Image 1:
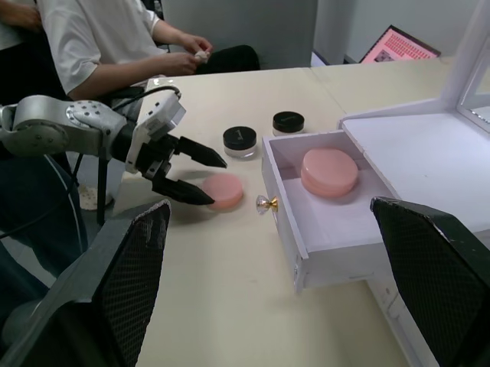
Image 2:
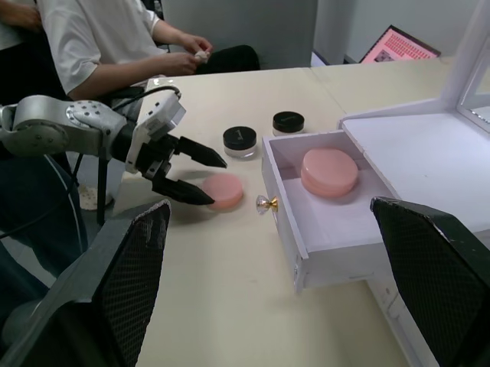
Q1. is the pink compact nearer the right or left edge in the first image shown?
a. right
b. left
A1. a. right

